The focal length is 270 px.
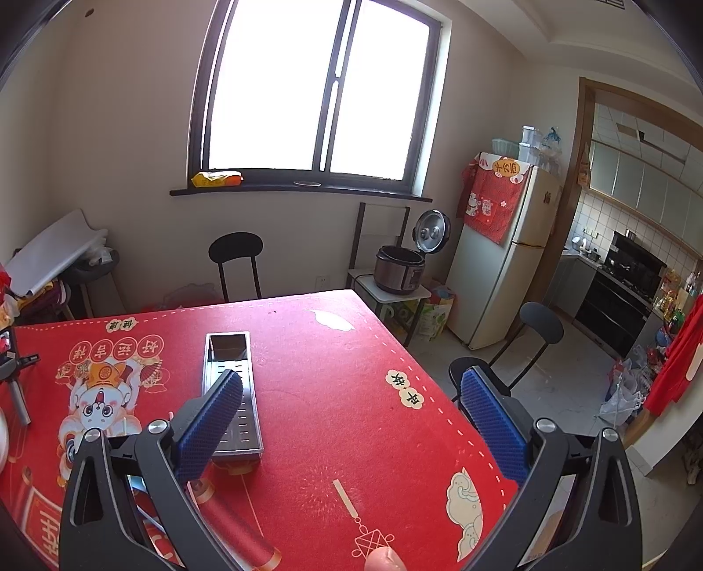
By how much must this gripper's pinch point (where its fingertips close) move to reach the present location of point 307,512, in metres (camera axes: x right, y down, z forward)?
(-0.062, 0.281, 0.161)

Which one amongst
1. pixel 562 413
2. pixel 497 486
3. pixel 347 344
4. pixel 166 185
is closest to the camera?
pixel 497 486

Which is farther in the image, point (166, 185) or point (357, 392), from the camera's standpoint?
point (166, 185)

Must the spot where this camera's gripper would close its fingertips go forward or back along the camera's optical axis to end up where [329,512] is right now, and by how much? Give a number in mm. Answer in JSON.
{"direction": "forward", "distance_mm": 166}

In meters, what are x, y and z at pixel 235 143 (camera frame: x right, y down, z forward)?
(-0.592, -0.775, 1.166)

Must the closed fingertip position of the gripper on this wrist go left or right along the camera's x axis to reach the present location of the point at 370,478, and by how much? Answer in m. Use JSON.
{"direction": "right", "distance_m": 0.032}

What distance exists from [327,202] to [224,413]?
1454mm

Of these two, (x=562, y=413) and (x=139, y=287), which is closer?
(x=139, y=287)

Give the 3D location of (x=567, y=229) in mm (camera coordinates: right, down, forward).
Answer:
(1710, -497, 1575)

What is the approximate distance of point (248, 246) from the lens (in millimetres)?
1103

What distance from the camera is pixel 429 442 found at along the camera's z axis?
1.396 feet

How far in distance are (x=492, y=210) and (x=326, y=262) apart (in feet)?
3.72

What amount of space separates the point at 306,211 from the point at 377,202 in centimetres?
44.6

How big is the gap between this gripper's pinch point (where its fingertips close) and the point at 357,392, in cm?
42.0

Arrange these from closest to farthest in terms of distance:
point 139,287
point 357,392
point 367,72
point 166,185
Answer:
1. point 357,392
2. point 166,185
3. point 139,287
4. point 367,72

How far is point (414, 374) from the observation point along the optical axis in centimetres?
58.2

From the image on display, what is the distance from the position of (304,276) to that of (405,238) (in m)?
0.74

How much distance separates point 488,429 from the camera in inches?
3.40

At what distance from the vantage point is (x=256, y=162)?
127.8 cm

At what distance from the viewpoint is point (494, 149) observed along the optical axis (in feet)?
4.85

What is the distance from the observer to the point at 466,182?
5.492 feet

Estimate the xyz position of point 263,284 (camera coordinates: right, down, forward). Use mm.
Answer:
(-495, -46, 1515)

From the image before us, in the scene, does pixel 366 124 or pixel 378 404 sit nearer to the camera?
pixel 378 404

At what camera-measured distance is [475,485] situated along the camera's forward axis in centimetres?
34.2

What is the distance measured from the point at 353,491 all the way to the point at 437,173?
184.0 centimetres

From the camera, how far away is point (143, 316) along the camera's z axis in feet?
1.89

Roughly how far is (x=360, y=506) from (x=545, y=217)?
6.159ft
